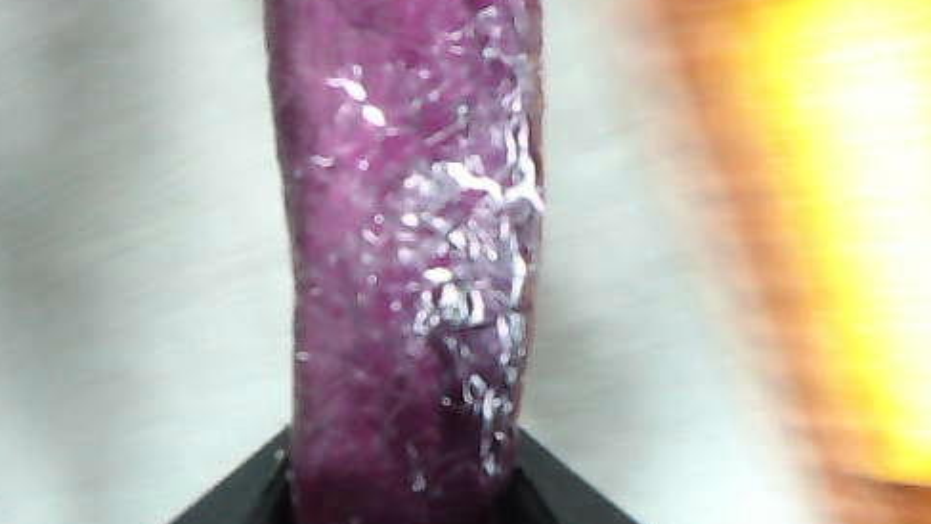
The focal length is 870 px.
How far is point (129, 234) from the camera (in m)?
0.272
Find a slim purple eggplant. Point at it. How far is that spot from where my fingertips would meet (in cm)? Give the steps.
Where the fingertips would meet: at (398, 453), depth ≈ 13.3 cm
Slim purple eggplant: at (404, 14), depth ≈ 8.7 cm
Forward = object depth - fingertip depth = 8.7 - 13.3 = -4.6 cm
Right of the fingertips ≈ 0.1 cm
Down from the fingertips ≈ -5.3 cm
Distance = √(forward² + right² + down²) = √((-4.6)² + 0.1² + (-5.3)²) = 7.0 cm
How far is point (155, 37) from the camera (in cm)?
29.2
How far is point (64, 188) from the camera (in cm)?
26.7
